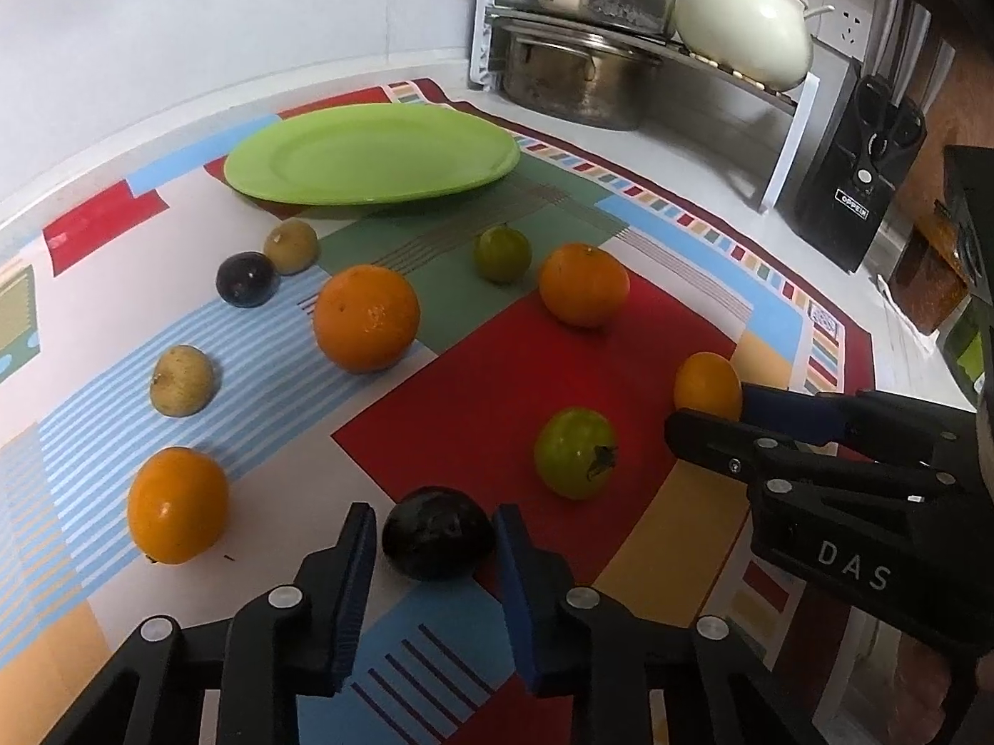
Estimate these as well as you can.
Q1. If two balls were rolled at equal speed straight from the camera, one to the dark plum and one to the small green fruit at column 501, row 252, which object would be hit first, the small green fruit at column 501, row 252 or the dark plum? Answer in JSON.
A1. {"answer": "the dark plum"}

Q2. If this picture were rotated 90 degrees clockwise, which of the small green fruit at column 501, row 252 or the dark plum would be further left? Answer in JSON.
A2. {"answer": "the dark plum"}

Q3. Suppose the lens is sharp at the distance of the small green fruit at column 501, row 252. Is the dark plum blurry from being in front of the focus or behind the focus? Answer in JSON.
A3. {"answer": "in front of the focus"}

